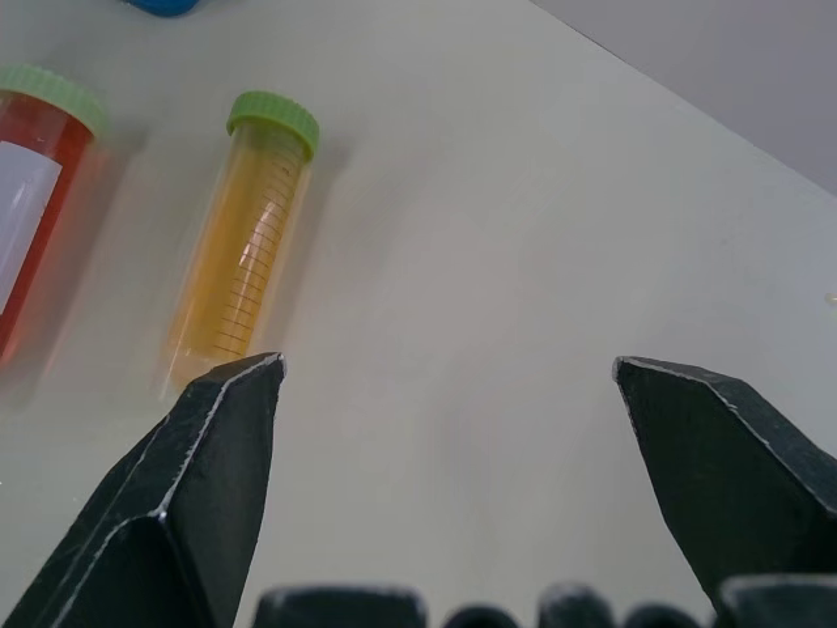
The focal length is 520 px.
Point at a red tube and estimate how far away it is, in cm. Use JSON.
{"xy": [33, 196], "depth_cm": 17.6}
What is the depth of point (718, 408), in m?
0.072
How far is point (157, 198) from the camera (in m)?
0.208
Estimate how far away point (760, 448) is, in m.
0.064
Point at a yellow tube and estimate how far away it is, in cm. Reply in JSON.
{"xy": [249, 249], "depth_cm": 19.0}
